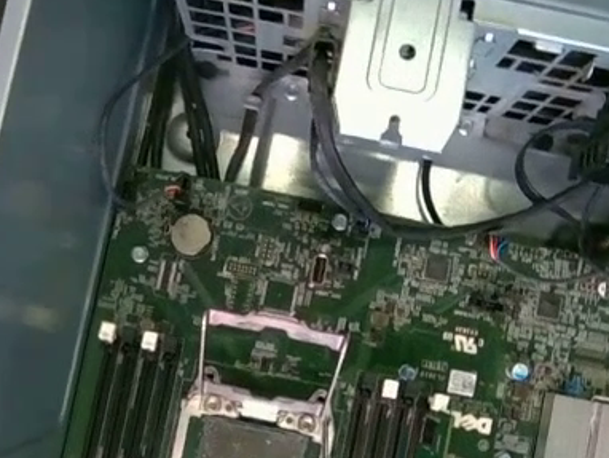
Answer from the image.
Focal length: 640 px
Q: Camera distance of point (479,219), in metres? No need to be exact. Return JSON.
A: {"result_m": 0.34}
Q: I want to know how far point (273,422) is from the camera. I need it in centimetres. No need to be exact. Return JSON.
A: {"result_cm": 30}
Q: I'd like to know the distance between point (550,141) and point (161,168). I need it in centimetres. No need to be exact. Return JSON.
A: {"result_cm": 21}
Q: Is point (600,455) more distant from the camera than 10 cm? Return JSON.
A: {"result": true}
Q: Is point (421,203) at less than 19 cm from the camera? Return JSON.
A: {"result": false}
